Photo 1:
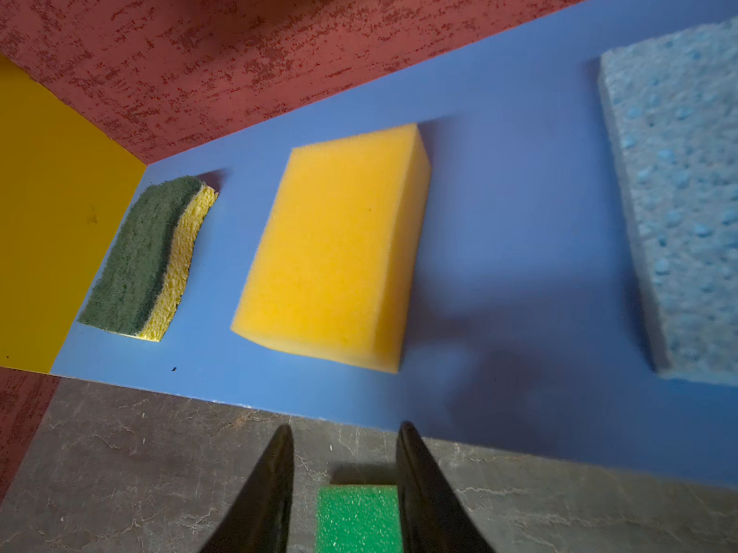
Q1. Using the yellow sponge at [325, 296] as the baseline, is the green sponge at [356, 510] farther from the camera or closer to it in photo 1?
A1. Farther.

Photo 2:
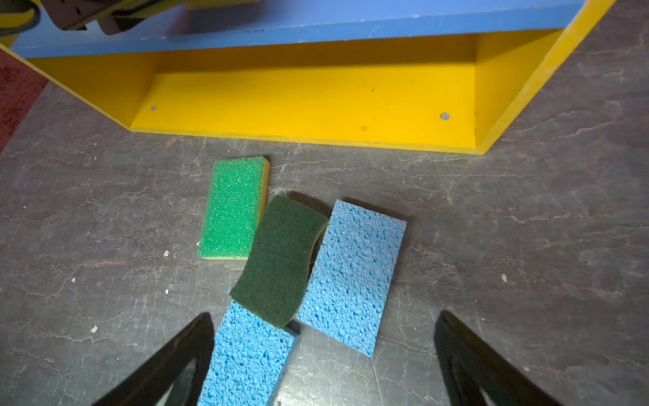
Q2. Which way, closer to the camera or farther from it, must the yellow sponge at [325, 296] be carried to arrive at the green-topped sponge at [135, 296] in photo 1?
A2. Farther.

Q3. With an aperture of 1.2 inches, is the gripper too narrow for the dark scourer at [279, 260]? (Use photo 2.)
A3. Yes.

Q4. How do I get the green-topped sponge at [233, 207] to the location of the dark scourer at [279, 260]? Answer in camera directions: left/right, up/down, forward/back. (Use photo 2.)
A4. Right by 2.4 inches; down by 1.9 inches; back by 1.5 inches.

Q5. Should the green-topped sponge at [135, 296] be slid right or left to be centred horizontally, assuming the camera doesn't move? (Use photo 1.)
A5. Right.

